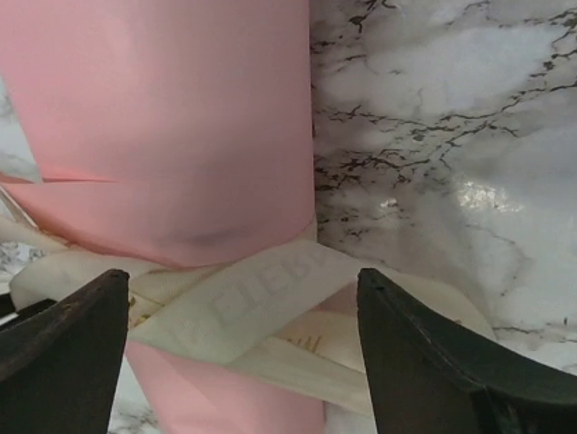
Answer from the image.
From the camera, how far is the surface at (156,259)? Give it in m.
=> Looks like 0.173 m.
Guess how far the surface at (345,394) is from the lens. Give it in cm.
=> It's roughly 18.9 cm from the lens.
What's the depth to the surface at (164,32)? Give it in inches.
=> Roughly 5.4 in.
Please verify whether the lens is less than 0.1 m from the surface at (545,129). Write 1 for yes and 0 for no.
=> 0
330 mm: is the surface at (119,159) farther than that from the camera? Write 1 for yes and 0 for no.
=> 0
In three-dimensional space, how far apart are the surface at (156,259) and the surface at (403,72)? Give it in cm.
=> My estimate is 10.2 cm.
